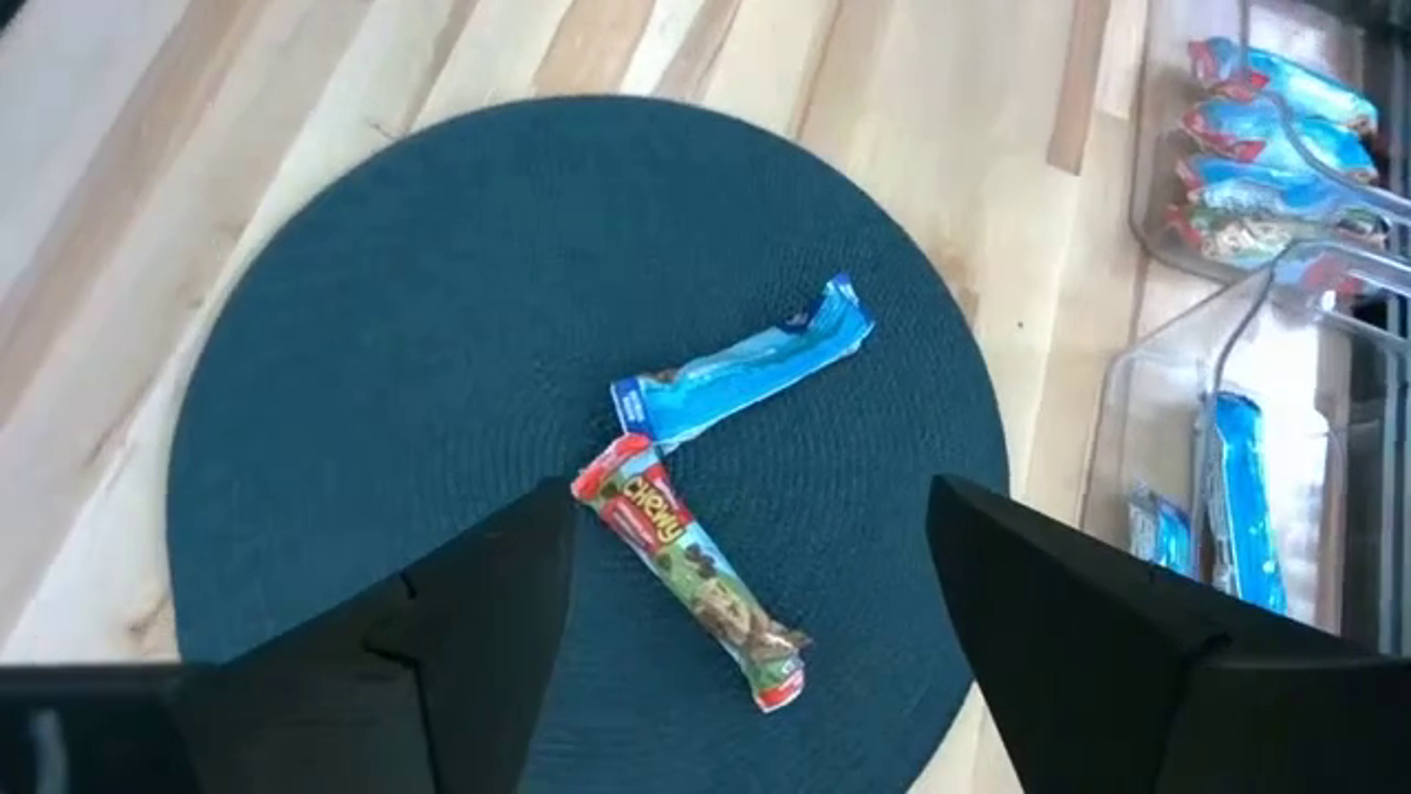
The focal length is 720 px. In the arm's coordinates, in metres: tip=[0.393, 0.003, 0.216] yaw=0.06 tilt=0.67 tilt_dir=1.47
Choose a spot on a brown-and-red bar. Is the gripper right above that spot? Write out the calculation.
Brown-and-red bar: at (693, 567)
Spot straight below the gripper: (668, 578)
Offset right in the image ≈ 0.010 m
Offset up in the image ≈ 0.004 m
Image right, in the arm's axes = (cos(yaw), sin(yaw)) = (cos(0.06), sin(0.06)) = (0.998, 0.060)
Image up, in the arm's axes = (-sin(yaw), cos(yaw)) = (-0.060, 0.998)
Move = offset right * image right + offset up * image up = 0.010 * (0.998, 0.060) + 0.004 * (-0.060, 0.998) = (0.010, 0.005) m
Target = tip + move = (0.393, 0.003) + (0.010, 0.005) = (0.403, 0.008) m
Distance to move = sqrt(0.010^2 + 0.005^2) = 0.011 m
Lined up (within 0.02 m)? 0.011 < 0.02, so yes
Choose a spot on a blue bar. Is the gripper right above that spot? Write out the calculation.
Blue bar: at (739, 376)
Spot straight below the gripper: (668, 578)
Offset right in the image ≈ 0.030 m
Offset up in the image ≈ 0.089 m
Image right, in the arm's axes = (cos(yaw), sin(yaw)) = (cos(0.06), sin(0.06)) = (0.998, 0.060)
Image up, in the arm's axes = (-sin(yaw), cos(yaw)) = (-0.060, 0.998)
Move = offset right * image right + offset up * image up = 0.030 * (0.998, 0.060) + 0.089 * (-0.060, 0.998) = (0.025, 0.091) m
Target = tip + move = (0.393, 0.003) + (0.025, 0.091) = (0.418, 0.094) m
Distance to move = sqrt(0.025^2 + 0.091^2) = 0.094 m
Lined up (within 0.02 m)? 0.094 >= 0.02, so no
